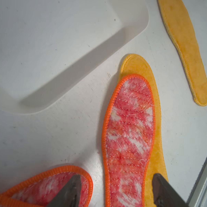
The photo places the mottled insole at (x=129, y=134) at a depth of 159 mm.
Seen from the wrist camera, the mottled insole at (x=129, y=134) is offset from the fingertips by 27 mm right.
